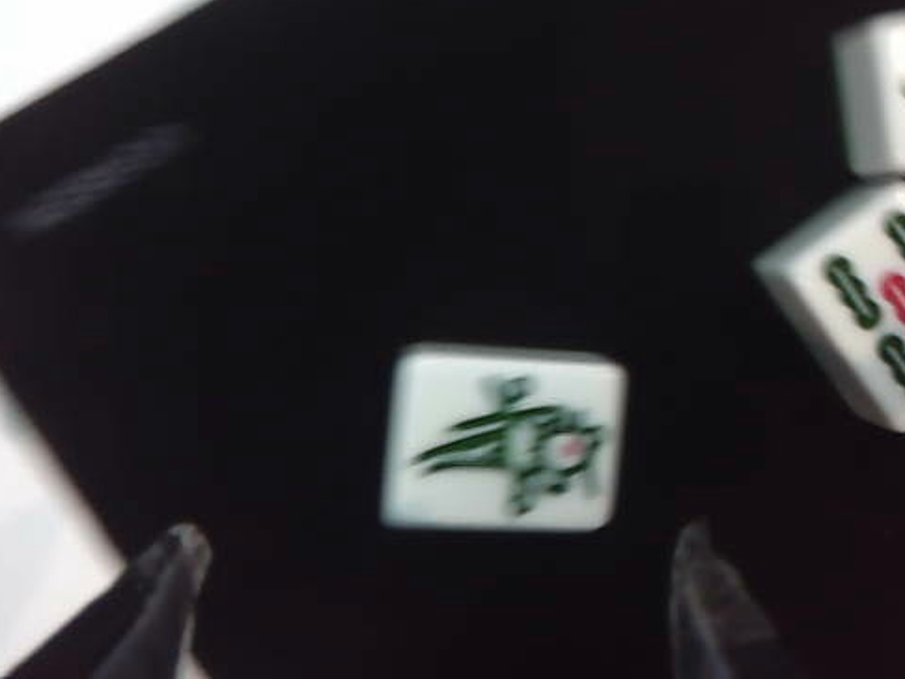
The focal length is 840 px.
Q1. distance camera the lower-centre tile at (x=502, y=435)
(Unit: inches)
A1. 6.6 inches.

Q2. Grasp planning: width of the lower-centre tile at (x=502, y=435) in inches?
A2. 1.8 inches.

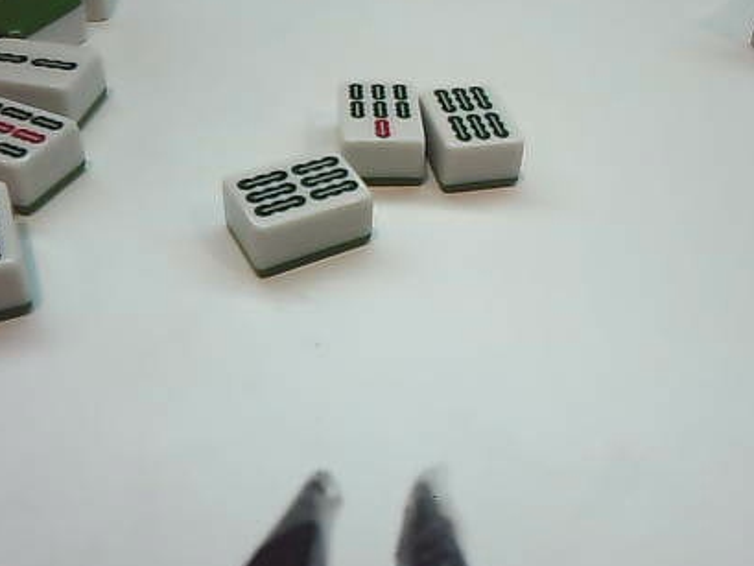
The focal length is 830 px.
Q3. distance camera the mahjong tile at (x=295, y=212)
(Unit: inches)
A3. 11.3 inches.

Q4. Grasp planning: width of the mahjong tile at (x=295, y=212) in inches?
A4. 1.9 inches.

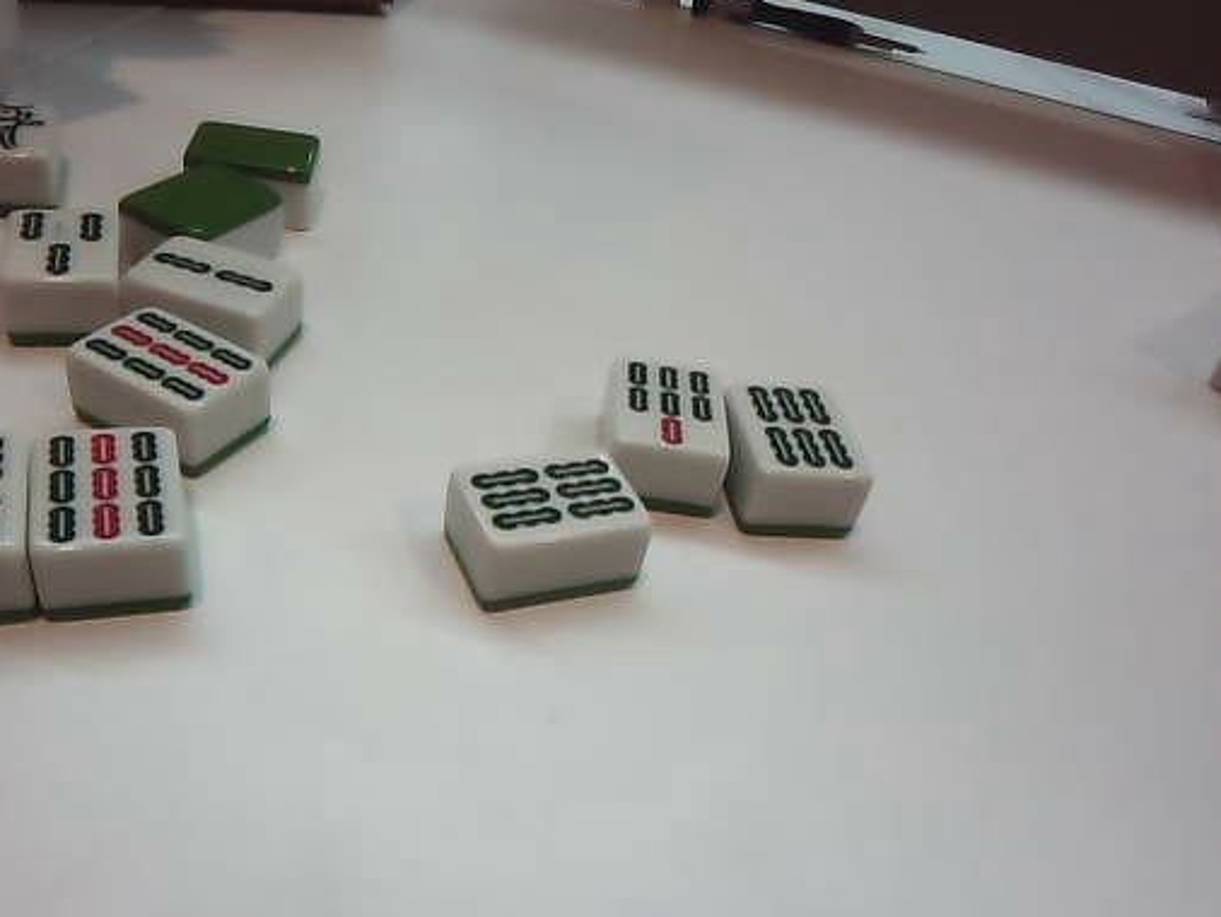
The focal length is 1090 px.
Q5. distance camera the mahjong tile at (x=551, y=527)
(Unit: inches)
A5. 10.7 inches.

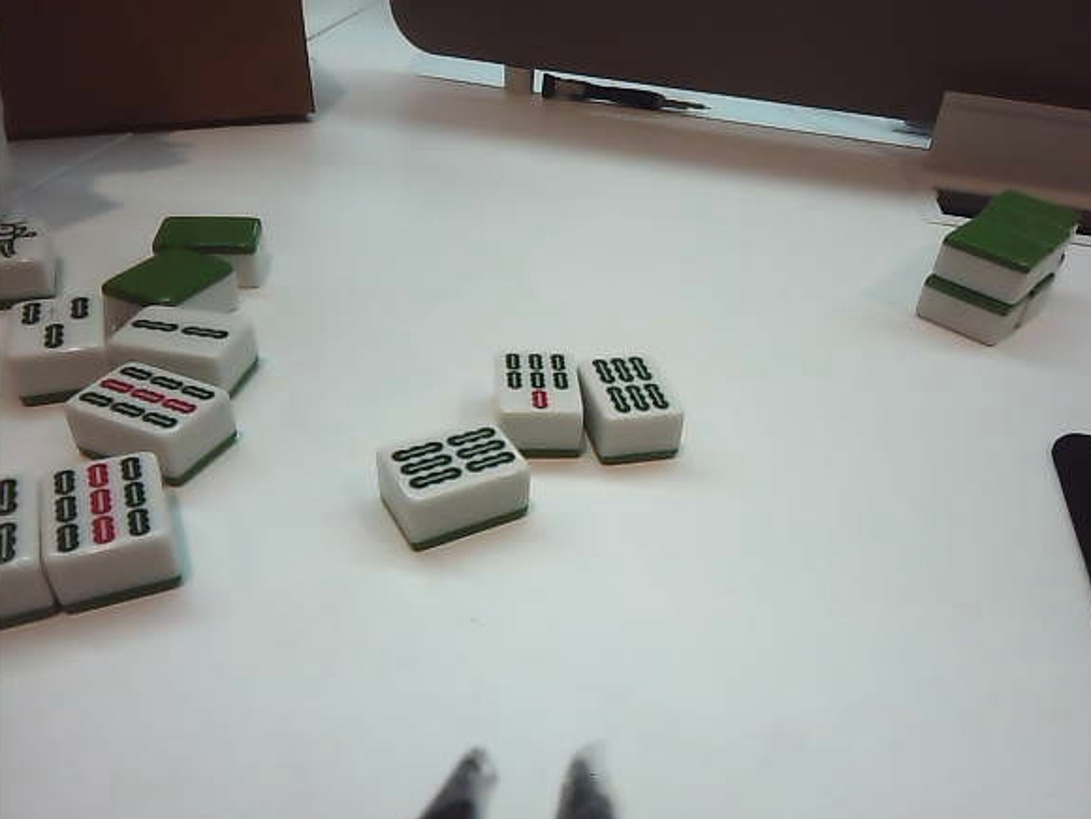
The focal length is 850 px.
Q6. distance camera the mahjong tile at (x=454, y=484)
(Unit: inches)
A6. 11.4 inches.

